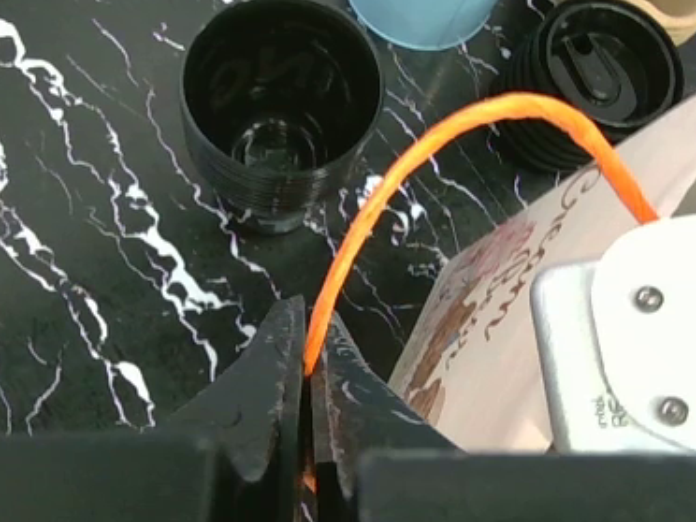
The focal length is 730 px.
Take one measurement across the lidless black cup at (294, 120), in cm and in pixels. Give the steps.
Actual size ≈ 9.1 cm
Edge pixels: (208, 25), (346, 177)
Size in the image = sqrt((346 - 208)^2 + (177 - 25)^2) = 205 px
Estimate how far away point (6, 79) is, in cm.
44.3
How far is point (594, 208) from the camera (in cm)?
24.4
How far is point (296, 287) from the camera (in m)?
0.433
